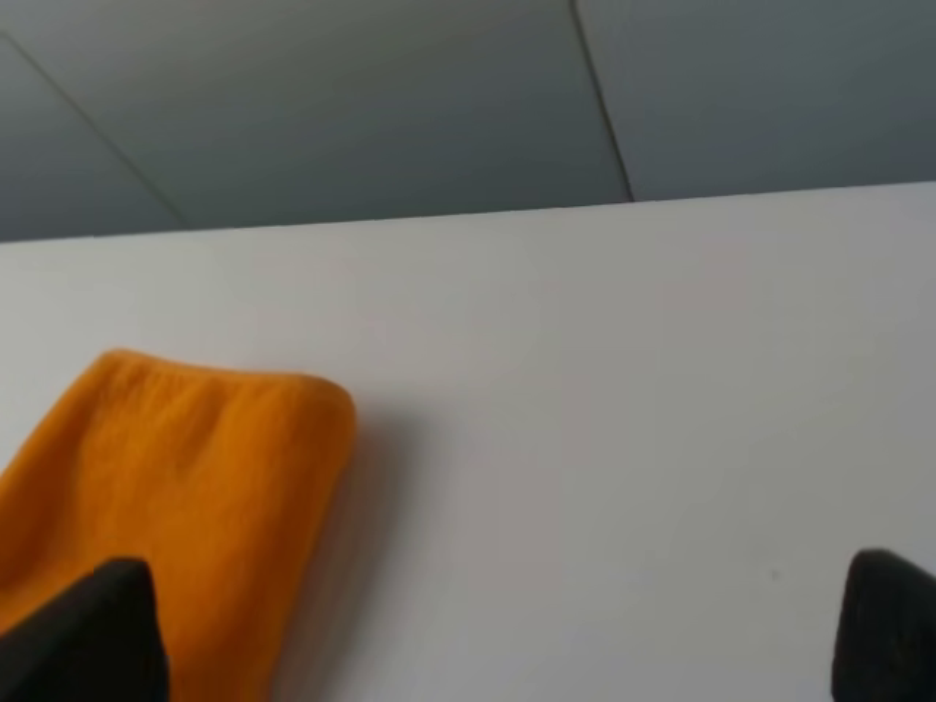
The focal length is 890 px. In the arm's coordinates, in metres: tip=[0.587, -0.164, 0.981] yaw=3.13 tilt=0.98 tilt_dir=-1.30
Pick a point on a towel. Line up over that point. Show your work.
Towel: at (161, 497)
Going straight down, the gripper lands: below the image
Offset right in the image ≈ -0.240 m
Offset up in the image ≈ 0.122 m
Image right, in the arm's axes = (cos(yaw), sin(yaw)) = (cos(3.13), sin(3.13)) = (-1.000, 0.012)
Image up, in the arm's axes = (-sin(yaw), cos(yaw)) = (-0.012, -1.000)
Move = offset right · image right + offset up · image up = -0.240 · (-1.000, 0.012) + 0.122 · (-0.012, -1.000) = (0.239, -0.125) m
Target = tip + move = (0.587, -0.164) + (0.239, -0.125) = (0.826, -0.289) m
Length of the move = √(0.239² + (-0.125)²) = 0.270 m
Lined up before moving (within 0.02 m)? 0.270 ≥ 0.02, so no
